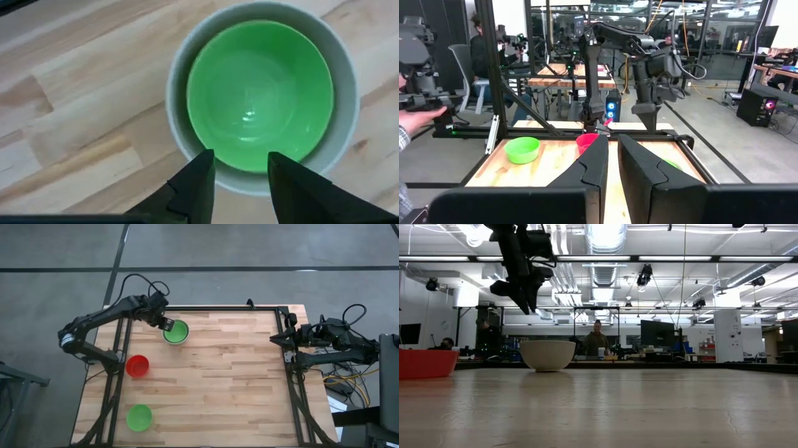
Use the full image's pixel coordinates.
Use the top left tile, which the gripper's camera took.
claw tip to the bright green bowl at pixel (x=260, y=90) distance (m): 0.154
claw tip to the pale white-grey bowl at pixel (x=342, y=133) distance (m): 0.134
